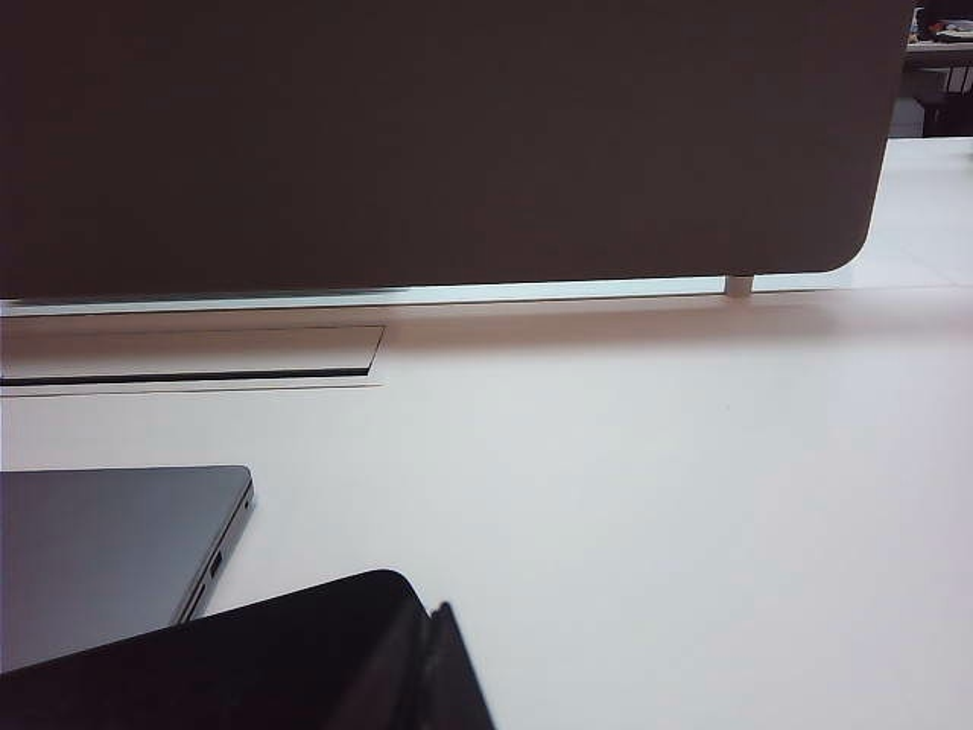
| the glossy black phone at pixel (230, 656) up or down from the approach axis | Down. |
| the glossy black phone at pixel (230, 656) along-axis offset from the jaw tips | 11.3 centimetres. |
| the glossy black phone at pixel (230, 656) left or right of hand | Left. |
